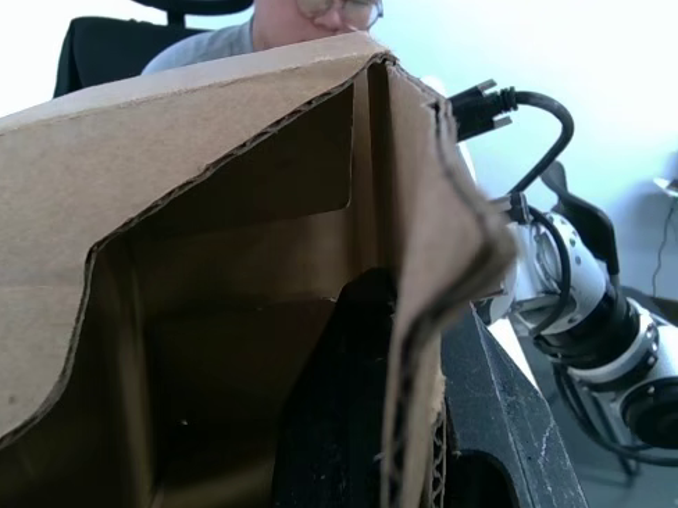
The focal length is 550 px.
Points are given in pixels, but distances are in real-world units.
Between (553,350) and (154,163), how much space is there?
1.123 ft

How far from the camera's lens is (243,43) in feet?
2.989

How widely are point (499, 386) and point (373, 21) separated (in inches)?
32.33

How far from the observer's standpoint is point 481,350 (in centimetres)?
7.2

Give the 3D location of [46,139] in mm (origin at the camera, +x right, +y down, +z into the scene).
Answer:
(-34, -14, 64)

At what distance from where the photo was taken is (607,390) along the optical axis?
1.177 feet

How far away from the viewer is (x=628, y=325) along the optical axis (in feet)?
1.116

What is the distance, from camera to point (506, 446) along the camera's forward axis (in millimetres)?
62

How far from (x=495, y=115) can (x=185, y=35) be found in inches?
37.91

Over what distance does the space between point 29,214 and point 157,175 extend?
1.5 centimetres

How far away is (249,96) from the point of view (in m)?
0.061

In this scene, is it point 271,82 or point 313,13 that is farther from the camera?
point 313,13

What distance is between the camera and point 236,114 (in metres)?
0.060

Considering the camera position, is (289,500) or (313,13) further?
(313,13)

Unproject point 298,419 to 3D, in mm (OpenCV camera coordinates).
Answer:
(-5, 20, 65)

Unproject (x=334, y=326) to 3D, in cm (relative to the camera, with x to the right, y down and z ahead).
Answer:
(-0.1, 1.0, 7.3)

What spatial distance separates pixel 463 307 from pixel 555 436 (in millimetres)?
22

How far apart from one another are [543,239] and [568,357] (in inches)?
3.42

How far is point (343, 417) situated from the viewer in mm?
65

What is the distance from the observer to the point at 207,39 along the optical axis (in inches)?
36.95
